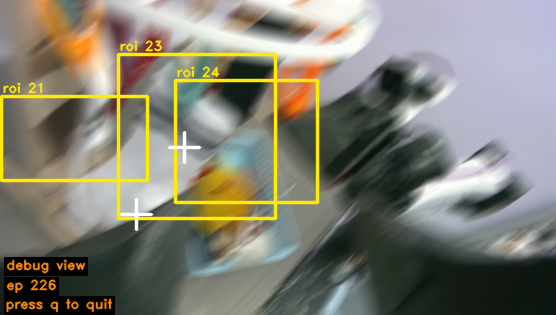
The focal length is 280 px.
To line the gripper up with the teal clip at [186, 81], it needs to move 0.06 meters to the left.
